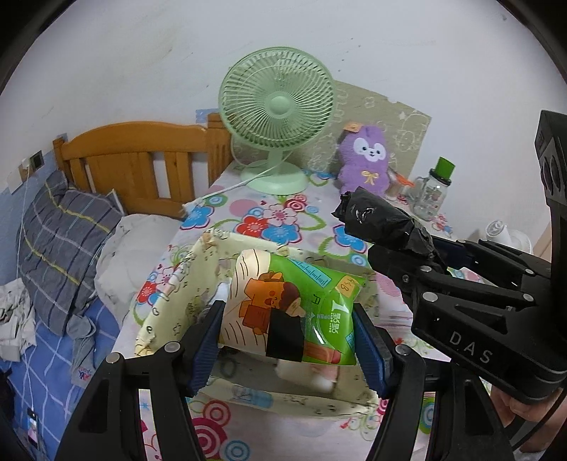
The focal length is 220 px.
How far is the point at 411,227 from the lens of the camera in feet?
0.38

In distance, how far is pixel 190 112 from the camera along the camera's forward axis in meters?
0.51

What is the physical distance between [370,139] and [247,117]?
336 millimetres

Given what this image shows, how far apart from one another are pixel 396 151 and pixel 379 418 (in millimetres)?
661

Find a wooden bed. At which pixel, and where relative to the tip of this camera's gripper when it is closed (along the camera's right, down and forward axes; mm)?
[142, 160], offset (-504, -342, 467)

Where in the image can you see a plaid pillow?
[60, 241]

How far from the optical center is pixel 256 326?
0.10 m

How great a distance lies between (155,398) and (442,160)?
66.0 centimetres

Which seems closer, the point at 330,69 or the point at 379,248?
the point at 379,248

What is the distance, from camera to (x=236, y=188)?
0.49 metres

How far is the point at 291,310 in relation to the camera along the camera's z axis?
10.4 cm

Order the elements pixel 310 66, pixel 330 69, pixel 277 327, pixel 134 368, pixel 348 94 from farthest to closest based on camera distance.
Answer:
pixel 348 94 → pixel 330 69 → pixel 310 66 → pixel 277 327 → pixel 134 368

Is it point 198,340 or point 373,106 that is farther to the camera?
point 373,106

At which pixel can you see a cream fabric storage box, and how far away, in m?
(170,301), 0.173 m

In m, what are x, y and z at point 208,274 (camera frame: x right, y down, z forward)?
(-0.090, 0.031, 0.244)

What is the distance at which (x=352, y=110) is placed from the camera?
19.51 inches

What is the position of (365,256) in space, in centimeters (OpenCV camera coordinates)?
(14.8, 1.6, 38.9)

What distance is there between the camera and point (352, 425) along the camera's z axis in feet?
0.59

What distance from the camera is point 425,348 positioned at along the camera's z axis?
0.26m

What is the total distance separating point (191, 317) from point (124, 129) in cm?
71.9

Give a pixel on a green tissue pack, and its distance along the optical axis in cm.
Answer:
(294, 309), 10.5 cm
